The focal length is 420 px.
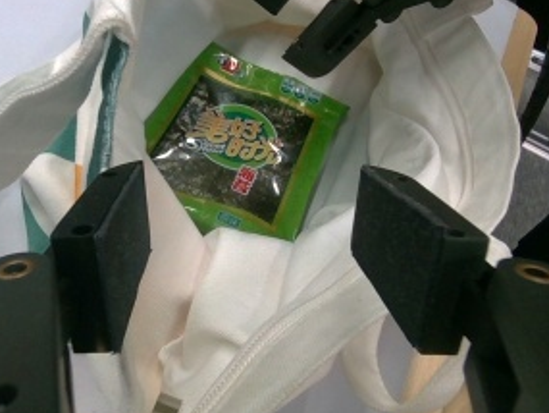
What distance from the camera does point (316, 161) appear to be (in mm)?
259

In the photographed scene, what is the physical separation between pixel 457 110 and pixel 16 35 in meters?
0.288

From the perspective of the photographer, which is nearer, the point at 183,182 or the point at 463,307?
the point at 463,307

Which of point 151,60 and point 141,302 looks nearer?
point 141,302

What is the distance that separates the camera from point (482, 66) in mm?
232

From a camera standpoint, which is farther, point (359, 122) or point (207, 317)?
point (359, 122)

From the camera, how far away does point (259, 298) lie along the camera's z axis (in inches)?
6.91

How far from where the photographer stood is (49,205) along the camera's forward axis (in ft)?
0.640

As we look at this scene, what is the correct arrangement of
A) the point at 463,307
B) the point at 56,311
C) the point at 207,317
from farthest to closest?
the point at 207,317 > the point at 463,307 > the point at 56,311

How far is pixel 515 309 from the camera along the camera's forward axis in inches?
2.74

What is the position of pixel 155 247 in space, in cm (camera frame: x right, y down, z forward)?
(-5.4, 1.9, 18.3)

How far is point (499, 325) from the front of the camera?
71mm

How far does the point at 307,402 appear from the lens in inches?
8.43

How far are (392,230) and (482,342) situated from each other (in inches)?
1.20

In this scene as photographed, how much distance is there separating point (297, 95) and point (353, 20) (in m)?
0.075

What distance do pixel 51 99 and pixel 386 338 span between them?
21.0cm

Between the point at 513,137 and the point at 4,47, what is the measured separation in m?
0.312

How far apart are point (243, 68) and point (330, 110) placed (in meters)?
0.064

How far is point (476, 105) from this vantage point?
8.96 inches

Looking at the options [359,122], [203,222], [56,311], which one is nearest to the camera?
[56,311]

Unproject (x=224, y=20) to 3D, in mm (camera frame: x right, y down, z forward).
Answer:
(-37, -135, 301)

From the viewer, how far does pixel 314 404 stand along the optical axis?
0.215 metres

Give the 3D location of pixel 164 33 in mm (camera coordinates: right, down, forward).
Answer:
(-66, -104, 244)
